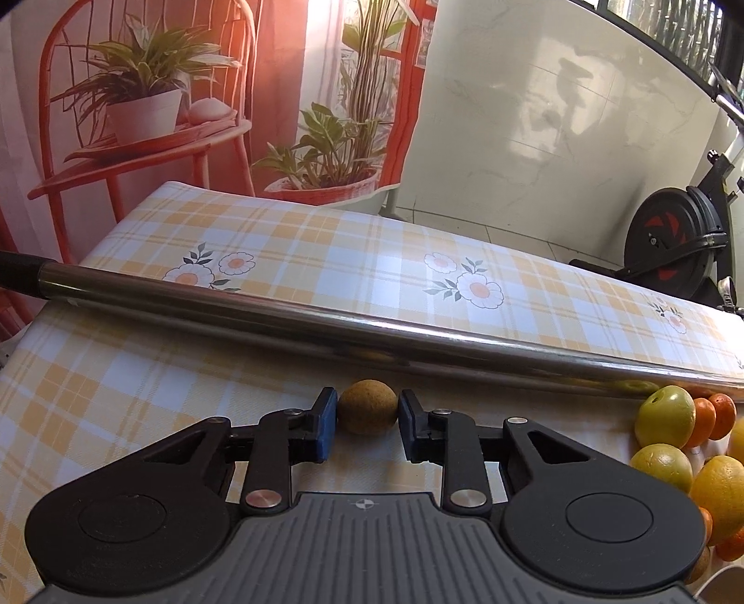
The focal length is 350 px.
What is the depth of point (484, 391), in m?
0.190
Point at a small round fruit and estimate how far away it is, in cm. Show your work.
Location: (368, 408)
Edges: (366, 436), (368, 379)
Apparent span = √((368 - 366)² + (436 - 379)²) = 57 px
Actual span ≈ 2.5 cm
Depth = focal length × actual span / apparent span = 350 × 2.5 / 57 = 15.4 cm
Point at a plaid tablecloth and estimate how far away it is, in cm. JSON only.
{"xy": [116, 395], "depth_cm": 15.1}
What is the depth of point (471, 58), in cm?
86.5
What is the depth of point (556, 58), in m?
0.800
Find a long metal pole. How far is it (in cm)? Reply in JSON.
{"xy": [279, 321], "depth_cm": 17.8}
